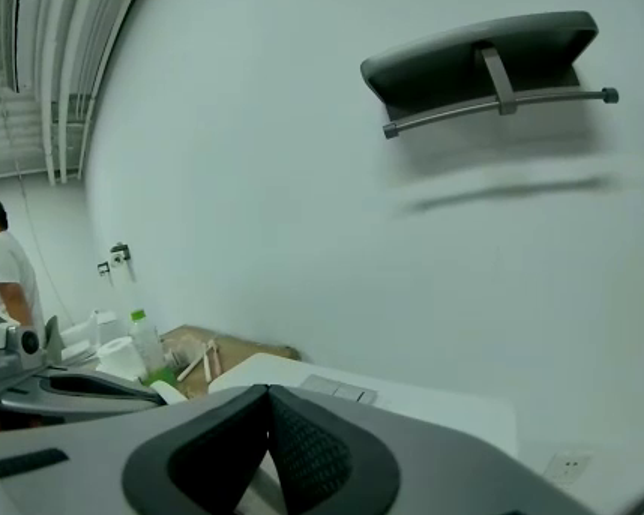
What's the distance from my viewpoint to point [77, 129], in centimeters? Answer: The camera is 137.4 centimeters from point [77, 129].
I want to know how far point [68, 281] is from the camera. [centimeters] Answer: The camera is 183.4 centimeters from point [68, 281].
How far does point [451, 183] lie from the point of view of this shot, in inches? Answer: 11.6 inches.
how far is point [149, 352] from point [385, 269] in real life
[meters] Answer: About 0.486 meters apart.
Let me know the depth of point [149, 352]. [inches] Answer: The camera is 14.1 inches from point [149, 352].
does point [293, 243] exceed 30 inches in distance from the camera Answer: nope
